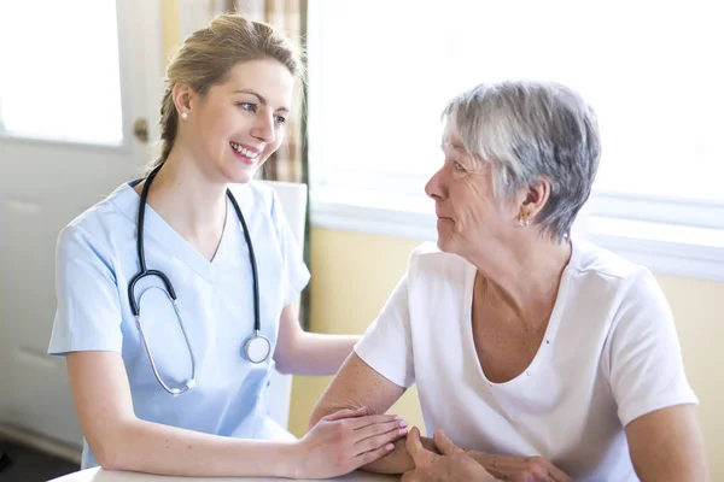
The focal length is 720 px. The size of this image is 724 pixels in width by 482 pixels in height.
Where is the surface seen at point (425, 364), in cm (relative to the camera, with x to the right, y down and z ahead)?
(11, 22, 126)

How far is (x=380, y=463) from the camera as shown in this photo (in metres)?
1.13

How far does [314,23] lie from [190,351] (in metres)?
1.08

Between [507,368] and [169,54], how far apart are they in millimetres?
1578

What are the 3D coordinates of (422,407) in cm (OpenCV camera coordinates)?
(11, 30, 130)

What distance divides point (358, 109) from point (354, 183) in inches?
9.2

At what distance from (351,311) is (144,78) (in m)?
1.05

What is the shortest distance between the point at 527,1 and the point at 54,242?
1.83 meters

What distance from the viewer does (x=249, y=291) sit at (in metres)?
1.49

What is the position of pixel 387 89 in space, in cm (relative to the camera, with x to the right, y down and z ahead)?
(8, -47, 222)

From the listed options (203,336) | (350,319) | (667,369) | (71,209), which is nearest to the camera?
(667,369)

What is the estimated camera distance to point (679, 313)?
1688mm

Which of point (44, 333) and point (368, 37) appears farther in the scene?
point (44, 333)

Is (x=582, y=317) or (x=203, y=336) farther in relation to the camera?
(x=203, y=336)

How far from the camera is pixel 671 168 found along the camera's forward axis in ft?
6.20

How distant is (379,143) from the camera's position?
2.27 meters

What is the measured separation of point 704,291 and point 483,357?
730 millimetres

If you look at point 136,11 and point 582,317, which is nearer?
point 582,317

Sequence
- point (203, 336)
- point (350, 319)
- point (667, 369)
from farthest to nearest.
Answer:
point (350, 319), point (203, 336), point (667, 369)

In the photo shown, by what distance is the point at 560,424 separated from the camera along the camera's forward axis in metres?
1.16

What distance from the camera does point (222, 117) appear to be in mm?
1392

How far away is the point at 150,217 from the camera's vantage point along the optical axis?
139 cm

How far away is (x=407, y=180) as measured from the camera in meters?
2.18
